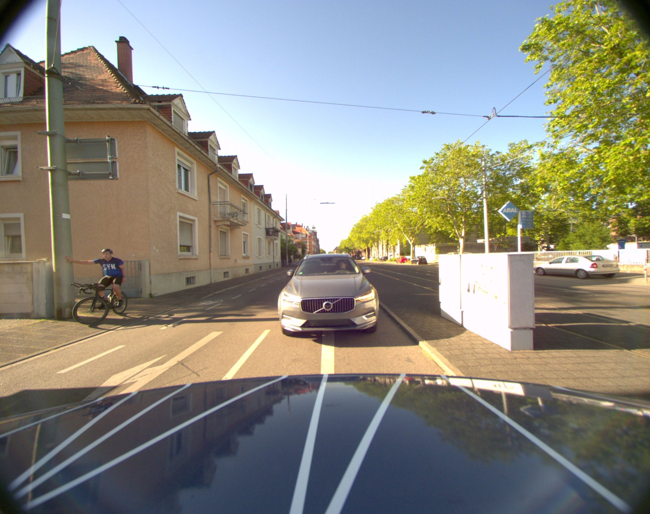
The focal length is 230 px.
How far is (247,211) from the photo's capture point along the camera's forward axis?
2086 cm

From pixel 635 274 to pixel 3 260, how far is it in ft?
107

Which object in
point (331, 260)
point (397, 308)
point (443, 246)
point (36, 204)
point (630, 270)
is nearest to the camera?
point (331, 260)

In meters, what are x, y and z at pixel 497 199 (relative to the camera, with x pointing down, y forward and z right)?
(-6.64, 25.18, 18.88)

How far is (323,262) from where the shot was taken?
5899 mm

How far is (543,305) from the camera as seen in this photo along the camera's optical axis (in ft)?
21.5

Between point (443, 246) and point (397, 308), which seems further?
point (443, 246)

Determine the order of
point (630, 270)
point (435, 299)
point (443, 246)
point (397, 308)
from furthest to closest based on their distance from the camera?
point (443, 246), point (630, 270), point (435, 299), point (397, 308)

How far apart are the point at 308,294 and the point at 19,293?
7.65m

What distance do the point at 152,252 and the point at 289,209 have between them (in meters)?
29.1

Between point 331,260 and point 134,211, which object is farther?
point 134,211

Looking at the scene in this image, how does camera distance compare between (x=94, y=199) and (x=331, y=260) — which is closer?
(x=331, y=260)

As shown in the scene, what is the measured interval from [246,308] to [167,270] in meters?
5.10

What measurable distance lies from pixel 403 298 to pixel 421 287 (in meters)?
3.21

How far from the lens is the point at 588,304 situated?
6.61m

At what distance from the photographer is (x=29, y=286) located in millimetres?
5787

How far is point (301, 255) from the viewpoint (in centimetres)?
5989

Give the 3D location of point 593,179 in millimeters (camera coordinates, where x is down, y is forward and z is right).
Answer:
(-4780, 13635, 15973)

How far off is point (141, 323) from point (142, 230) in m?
4.61

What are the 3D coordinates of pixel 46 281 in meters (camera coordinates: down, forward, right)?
(0.56, 5.87, -7.20)

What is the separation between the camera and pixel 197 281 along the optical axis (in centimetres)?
1254

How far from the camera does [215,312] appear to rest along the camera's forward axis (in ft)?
25.0

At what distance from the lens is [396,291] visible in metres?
9.84
